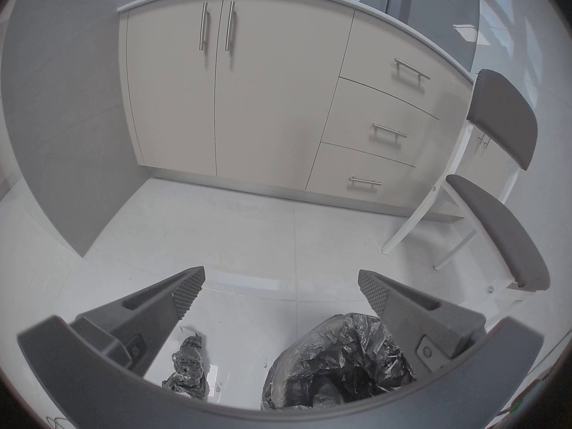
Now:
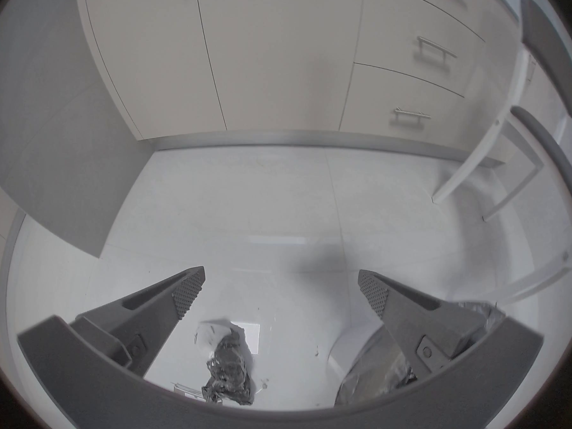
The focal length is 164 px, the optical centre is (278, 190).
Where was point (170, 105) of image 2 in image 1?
[176, 145]
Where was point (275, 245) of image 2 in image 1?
[241, 274]
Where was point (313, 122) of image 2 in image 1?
[285, 181]
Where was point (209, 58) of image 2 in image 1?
[215, 120]
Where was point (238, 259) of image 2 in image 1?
[209, 281]
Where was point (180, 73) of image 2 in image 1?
[190, 124]
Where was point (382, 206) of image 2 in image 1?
[334, 253]
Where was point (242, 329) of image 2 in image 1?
[204, 336]
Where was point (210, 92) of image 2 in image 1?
[210, 144]
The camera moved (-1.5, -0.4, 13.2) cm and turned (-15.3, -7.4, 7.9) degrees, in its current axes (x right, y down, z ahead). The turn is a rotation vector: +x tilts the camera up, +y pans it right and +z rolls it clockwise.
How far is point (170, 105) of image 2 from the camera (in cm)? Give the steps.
Match in image 1: (176, 145)
Lens distortion: too large to triangulate
Depth by eye: about 43.8 cm
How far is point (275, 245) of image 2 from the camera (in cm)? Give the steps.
Match in image 1: (241, 274)
Lens distortion: too large to triangulate
Depth by eye: about 40.9 cm
